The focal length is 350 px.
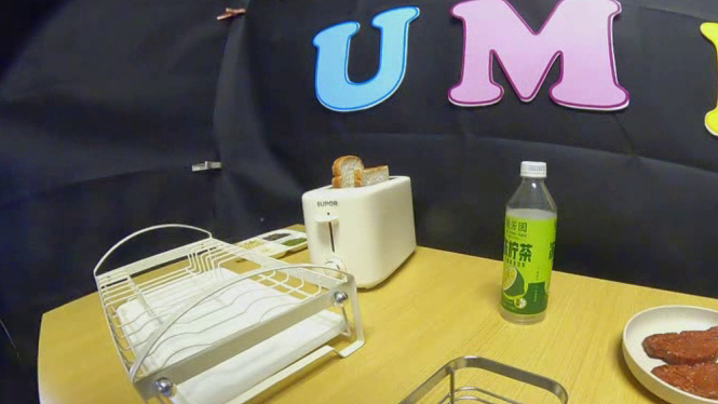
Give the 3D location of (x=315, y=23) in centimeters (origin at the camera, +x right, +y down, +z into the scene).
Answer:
(-17.5, -60.6, 92.0)

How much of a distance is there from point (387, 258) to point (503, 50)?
0.51 metres

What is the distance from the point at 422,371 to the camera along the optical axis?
0.988 feet

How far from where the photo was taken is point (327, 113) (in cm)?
90.4

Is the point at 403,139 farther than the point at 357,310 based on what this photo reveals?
Yes

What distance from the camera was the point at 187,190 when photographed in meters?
1.10

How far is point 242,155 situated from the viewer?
1.15 metres

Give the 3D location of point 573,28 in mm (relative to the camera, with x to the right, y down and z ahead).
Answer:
(357, -411, 512)

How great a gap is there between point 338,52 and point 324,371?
844 mm

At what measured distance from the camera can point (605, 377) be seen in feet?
0.74

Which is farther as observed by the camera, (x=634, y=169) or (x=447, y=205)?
(x=447, y=205)

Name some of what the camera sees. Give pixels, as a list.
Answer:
- basket (472, 393)

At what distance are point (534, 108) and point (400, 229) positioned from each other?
1.169 feet

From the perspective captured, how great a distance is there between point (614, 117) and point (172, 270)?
0.91 m

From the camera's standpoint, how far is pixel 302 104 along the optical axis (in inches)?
37.80

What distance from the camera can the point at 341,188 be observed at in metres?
0.57

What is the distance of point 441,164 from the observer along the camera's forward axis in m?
0.71

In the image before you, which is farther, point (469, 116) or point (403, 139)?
point (403, 139)
